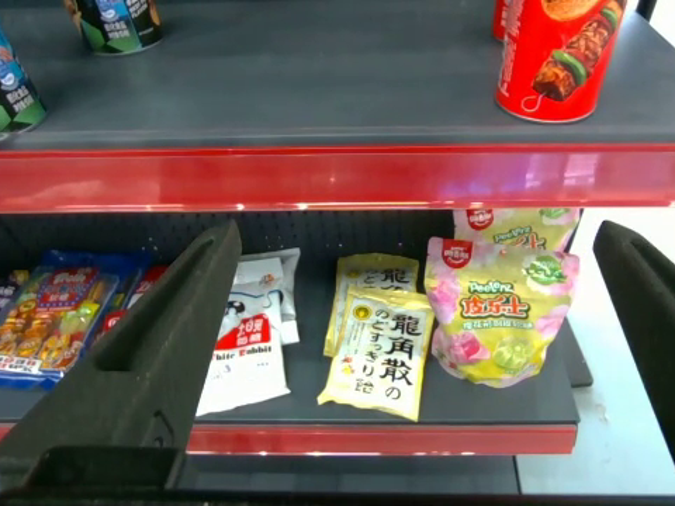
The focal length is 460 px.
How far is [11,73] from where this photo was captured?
308 millimetres

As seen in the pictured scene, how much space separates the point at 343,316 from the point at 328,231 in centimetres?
15.4

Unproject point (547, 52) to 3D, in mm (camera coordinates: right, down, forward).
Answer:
(120, -115, 255)

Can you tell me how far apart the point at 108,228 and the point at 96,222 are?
0.83 inches

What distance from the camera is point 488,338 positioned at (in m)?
0.586

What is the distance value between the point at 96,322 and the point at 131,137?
521mm

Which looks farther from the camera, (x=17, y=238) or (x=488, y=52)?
(x=17, y=238)

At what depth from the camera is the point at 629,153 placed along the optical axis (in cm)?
27.7

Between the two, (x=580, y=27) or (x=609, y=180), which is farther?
(x=609, y=180)

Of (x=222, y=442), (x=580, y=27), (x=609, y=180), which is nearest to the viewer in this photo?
(x=580, y=27)

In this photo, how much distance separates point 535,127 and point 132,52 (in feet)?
1.155

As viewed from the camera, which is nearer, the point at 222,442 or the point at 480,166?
the point at 480,166

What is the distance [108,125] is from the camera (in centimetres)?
32.2

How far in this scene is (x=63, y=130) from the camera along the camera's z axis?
32.1 centimetres

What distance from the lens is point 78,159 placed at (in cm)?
30.4

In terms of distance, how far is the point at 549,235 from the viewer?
572 mm

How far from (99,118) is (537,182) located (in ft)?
0.979

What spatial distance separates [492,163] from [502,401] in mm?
451

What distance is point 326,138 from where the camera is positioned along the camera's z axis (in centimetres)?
28.2

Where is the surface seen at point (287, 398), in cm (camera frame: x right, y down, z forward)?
(-6.8, 19.9, 64.1)

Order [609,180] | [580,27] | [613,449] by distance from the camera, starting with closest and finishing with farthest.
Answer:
[580,27] < [609,180] < [613,449]

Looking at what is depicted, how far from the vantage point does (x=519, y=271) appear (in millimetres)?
540

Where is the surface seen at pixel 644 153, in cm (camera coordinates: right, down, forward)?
(19.4, -6.3, 27.7)
